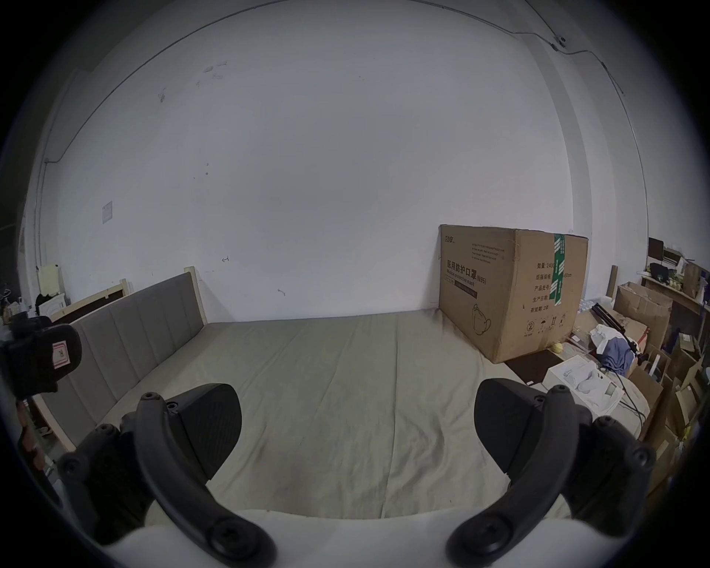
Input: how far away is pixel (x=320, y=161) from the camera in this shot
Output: 38.9 inches
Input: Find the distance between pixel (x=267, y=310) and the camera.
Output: 46.7 inches
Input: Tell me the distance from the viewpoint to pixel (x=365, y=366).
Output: 28.9 inches
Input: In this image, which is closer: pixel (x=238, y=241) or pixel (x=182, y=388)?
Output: pixel (x=182, y=388)
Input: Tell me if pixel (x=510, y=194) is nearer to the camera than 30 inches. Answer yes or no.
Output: no
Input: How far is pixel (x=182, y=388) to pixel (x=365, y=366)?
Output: 28.3 inches
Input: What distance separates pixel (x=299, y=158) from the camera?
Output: 38.6 inches
